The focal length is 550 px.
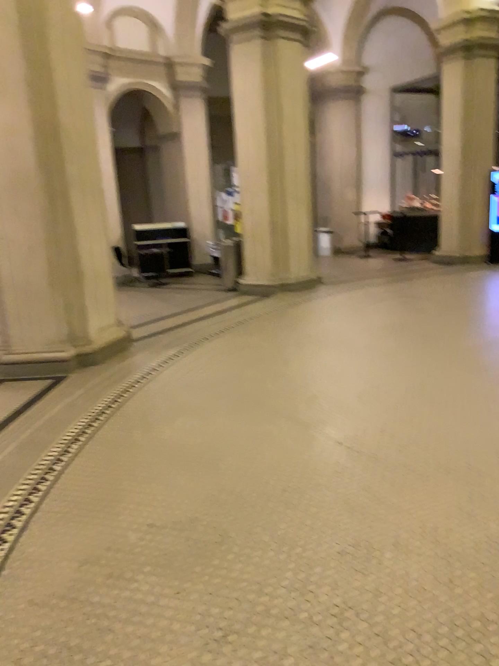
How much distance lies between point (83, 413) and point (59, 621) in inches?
85.8

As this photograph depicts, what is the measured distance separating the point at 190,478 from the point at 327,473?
77 cm

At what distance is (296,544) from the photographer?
2.46 meters

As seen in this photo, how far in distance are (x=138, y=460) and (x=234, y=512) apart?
0.87m

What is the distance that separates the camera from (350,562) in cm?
232

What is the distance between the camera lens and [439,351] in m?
4.88

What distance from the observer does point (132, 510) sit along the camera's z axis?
2.83 metres

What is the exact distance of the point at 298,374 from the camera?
4.59 metres

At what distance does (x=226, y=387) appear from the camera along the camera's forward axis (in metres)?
4.48

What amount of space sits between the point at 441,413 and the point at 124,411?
228 cm

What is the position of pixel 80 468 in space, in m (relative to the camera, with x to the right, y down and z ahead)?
(-1.01, 0.86, 3.31)

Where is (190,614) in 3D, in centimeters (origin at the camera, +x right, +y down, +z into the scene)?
(-22, 110, 210)

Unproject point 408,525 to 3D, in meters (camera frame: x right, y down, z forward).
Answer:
(0.74, 0.92, 2.54)

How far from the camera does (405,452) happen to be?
3254 mm

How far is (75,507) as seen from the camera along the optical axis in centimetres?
288

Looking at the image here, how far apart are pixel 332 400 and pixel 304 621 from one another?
216 cm

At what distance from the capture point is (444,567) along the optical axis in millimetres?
2248

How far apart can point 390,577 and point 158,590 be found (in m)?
0.93
